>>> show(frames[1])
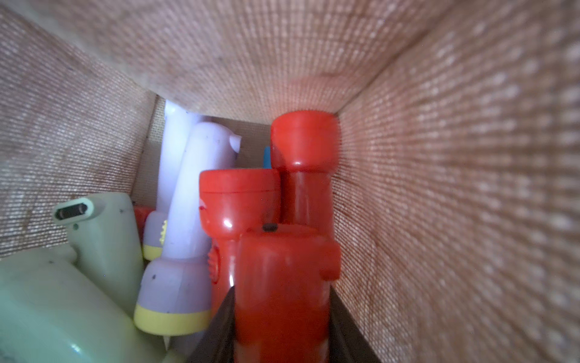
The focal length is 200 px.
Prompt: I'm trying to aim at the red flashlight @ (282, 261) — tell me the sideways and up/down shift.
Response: Left by 0.0 centimetres / up by 3.9 centimetres

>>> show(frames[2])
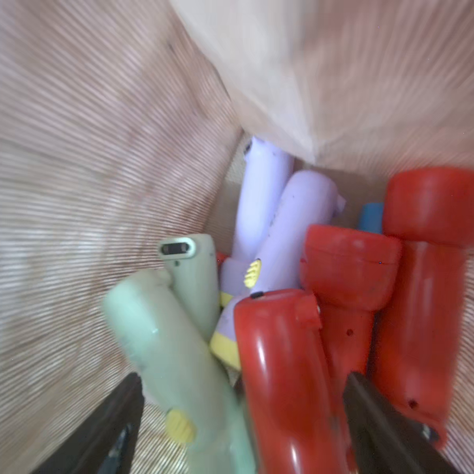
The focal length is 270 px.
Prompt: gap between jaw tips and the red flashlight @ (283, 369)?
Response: 1.6 centimetres

